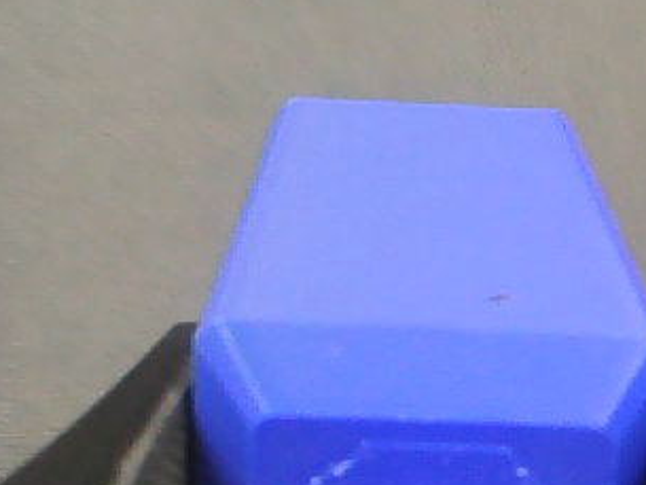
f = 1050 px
Checking: how far is pixel (x=450, y=411) from my camera right now? Report lengths in cm.
Answer: In this image, the depth of pixel (x=450, y=411) is roughly 9 centimeters.
how far away is pixel (x=460, y=13) from the camera in this shot
Report lengths in cm.
Answer: Pixel (x=460, y=13) is at a depth of 39 centimeters.
Which is nearer to the camera, would you say: pixel (x=323, y=477) or pixel (x=5, y=244)?
Answer: Of the two, pixel (x=323, y=477) and pixel (x=5, y=244), the one nearest the camera is pixel (x=323, y=477).
Is pixel (x=475, y=445) nearer than 4 centimeters to the camera or not? Answer yes or no.
Answer: No
distance from pixel (x=255, y=136) to pixel (x=460, y=13)? Report lengths in cm.
Answer: Pixel (x=255, y=136) and pixel (x=460, y=13) sit about 9 centimeters from each other.
From the camera, how far is pixel (x=255, y=136)? Report lengths in cm.
Answer: From where the picture was taken, pixel (x=255, y=136) is about 39 centimeters away.
What is the depth value of pixel (x=70, y=314)? Report lengths in cm.
Answer: The distance between the camera and pixel (x=70, y=314) comes out to 38 centimeters.
